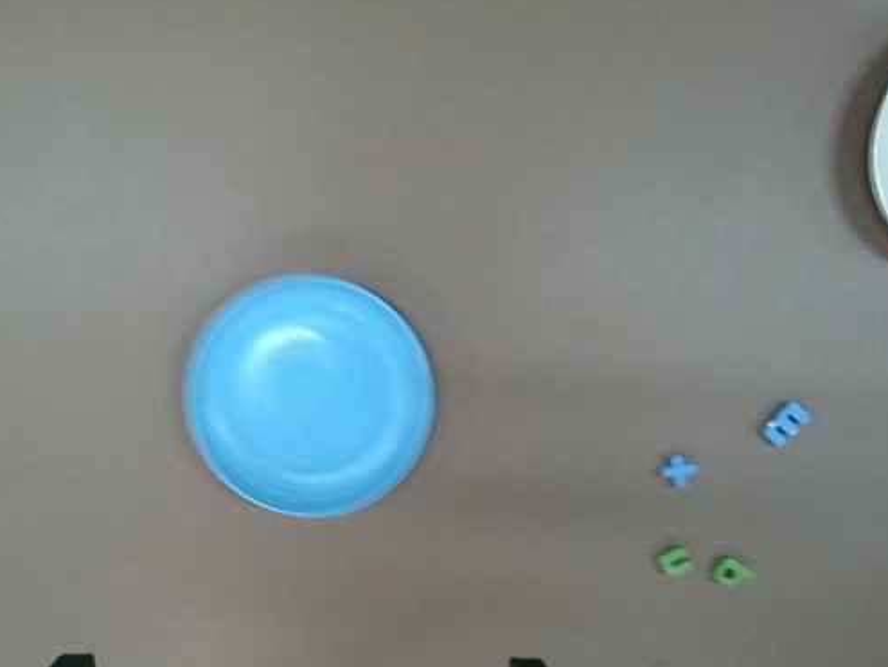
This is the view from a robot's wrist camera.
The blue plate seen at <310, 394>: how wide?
Something like 20.3 cm.
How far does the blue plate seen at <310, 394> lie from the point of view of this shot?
59.2 cm.
